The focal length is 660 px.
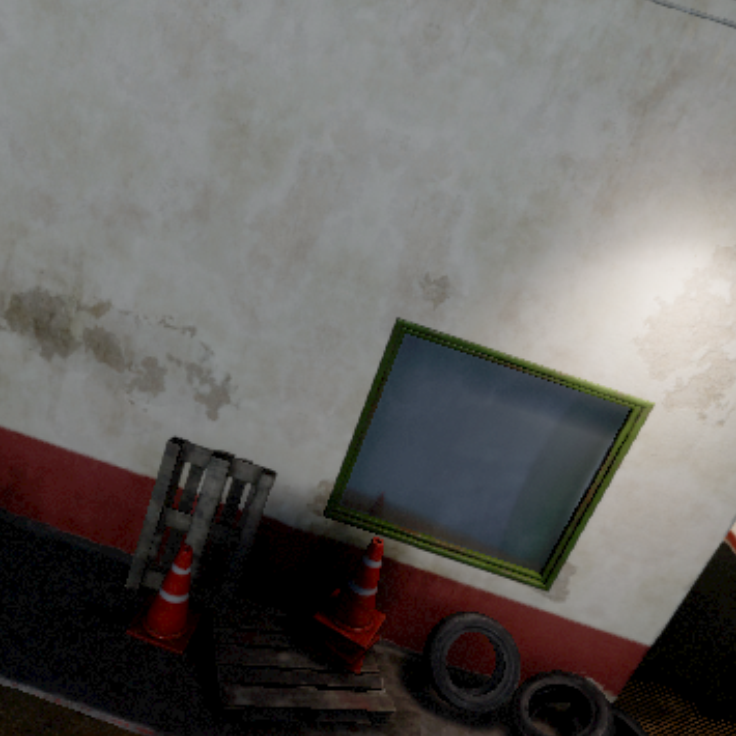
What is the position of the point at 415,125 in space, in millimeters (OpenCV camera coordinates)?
(257, -1413, 3978)

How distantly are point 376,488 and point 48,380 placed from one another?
250cm

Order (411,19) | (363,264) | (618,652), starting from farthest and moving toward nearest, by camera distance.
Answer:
(618,652) > (363,264) > (411,19)

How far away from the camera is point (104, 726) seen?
3.76 metres

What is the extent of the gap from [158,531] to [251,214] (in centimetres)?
243

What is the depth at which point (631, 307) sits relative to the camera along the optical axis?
4293mm

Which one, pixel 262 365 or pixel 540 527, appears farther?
pixel 540 527

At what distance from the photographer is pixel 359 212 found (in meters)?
4.15

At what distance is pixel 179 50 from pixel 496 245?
7.28 feet

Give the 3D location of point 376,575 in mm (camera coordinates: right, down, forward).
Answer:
(38, 1433, 4560)

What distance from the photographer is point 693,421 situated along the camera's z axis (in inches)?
178

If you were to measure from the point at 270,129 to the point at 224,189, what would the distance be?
1.51 ft

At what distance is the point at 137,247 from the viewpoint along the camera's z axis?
167 inches

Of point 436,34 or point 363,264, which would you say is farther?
point 363,264

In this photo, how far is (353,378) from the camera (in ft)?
14.8

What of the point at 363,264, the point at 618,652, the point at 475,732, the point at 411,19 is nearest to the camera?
the point at 411,19

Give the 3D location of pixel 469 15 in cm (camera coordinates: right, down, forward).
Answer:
(54, -193, 379)

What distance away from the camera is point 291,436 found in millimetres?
4665

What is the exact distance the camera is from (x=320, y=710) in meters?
4.26

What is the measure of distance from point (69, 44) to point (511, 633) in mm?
5055

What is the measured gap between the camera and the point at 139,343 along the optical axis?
14.7ft

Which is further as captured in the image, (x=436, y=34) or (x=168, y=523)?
(x=168, y=523)

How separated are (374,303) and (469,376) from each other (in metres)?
0.82
